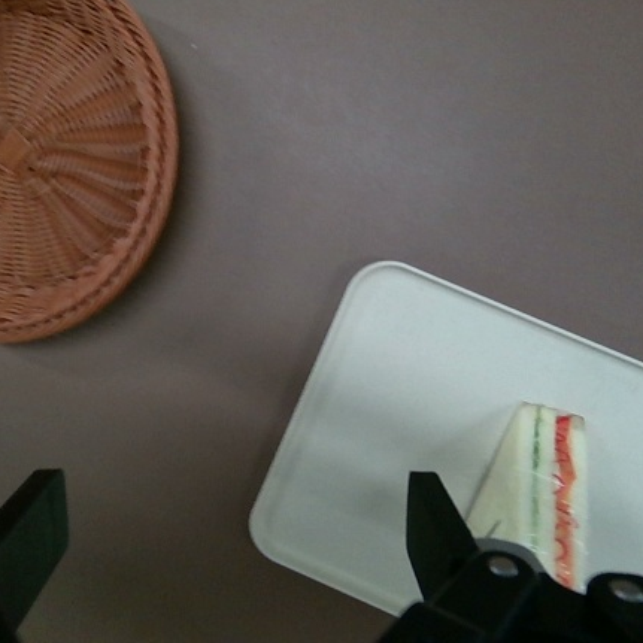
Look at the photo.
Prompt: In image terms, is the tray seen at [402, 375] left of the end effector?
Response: No.

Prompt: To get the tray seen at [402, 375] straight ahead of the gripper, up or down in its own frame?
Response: Down.

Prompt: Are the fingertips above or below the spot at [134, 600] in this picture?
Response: Above.

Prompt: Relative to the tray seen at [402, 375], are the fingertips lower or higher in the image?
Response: Lower.

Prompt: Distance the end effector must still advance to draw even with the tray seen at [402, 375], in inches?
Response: Approximately 11.1 inches.

